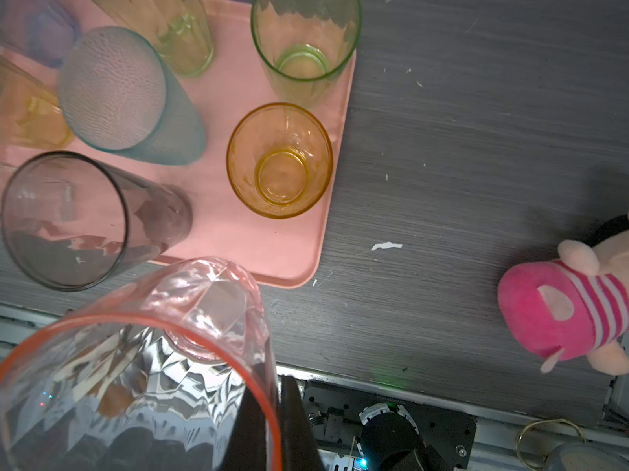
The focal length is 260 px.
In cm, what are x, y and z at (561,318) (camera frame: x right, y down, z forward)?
(21.3, 6.8, 25.7)

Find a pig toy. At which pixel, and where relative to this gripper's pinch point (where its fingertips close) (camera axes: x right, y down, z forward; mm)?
(576, 310), offset (237, 10, 165)

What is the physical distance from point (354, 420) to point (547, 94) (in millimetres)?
391

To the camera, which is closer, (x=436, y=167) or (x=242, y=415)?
(x=242, y=415)

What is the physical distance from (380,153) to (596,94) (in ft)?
0.755

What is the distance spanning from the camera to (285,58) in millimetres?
286

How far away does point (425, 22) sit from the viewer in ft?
0.979

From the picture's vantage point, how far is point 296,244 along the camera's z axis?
0.300 meters

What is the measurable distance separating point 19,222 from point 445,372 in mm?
413

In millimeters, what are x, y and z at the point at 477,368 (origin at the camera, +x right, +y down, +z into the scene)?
(187, 145, 330)

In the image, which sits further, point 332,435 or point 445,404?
point 445,404

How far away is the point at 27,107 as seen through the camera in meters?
0.211

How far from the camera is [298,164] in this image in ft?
0.957

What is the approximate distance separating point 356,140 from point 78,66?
0.250 metres

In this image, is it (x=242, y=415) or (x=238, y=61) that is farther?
(x=238, y=61)

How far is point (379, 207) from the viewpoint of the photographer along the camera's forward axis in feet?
1.011

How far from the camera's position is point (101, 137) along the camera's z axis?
0.171 meters

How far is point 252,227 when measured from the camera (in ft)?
0.969
